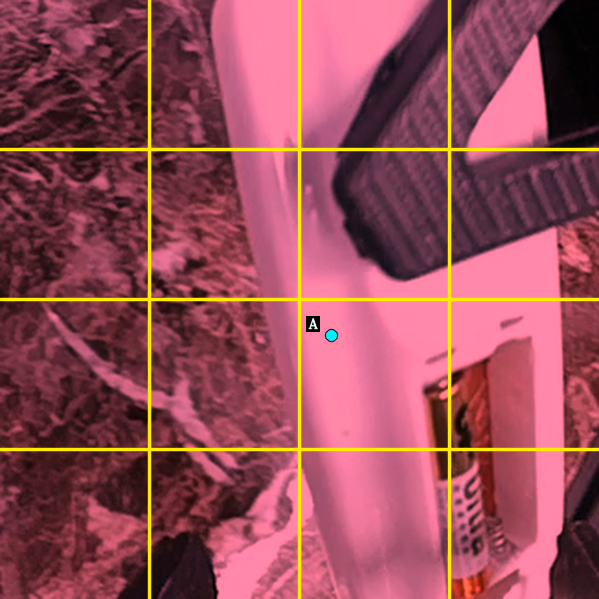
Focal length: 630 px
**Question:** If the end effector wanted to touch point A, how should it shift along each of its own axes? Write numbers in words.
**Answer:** left by one centimetre, up by four centimetres, forward by zero centimetres

